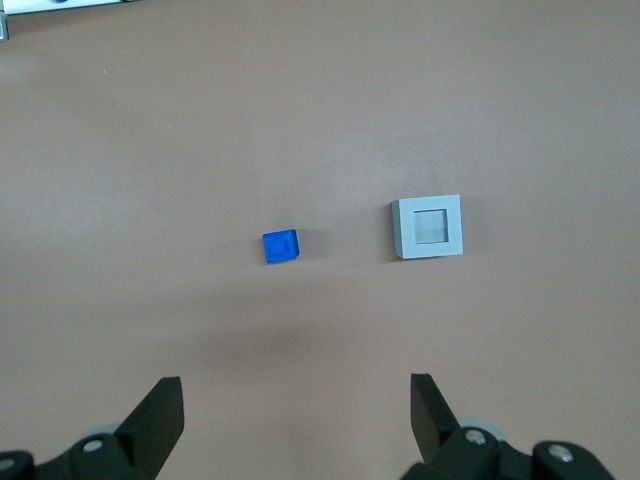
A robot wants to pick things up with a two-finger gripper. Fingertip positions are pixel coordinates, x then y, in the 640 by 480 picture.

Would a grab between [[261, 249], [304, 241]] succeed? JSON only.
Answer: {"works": true}

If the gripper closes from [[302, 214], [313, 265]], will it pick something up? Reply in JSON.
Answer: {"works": false, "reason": "misses"}

